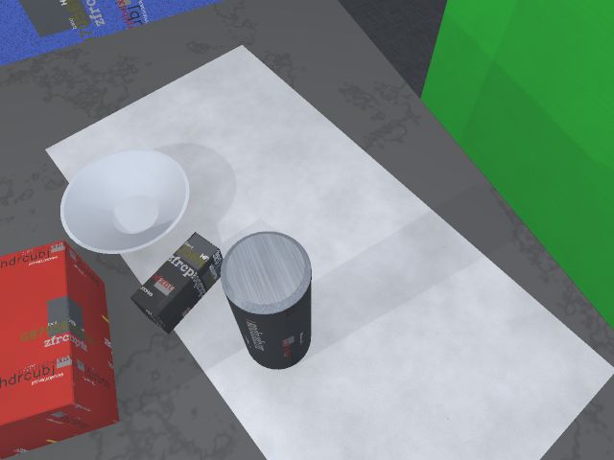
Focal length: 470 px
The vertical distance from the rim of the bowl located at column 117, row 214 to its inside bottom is 2.8 centimeters.
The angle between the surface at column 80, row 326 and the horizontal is 90 degrees.
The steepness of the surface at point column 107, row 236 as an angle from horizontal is 40 degrees.
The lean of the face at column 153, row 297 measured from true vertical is 90 degrees.
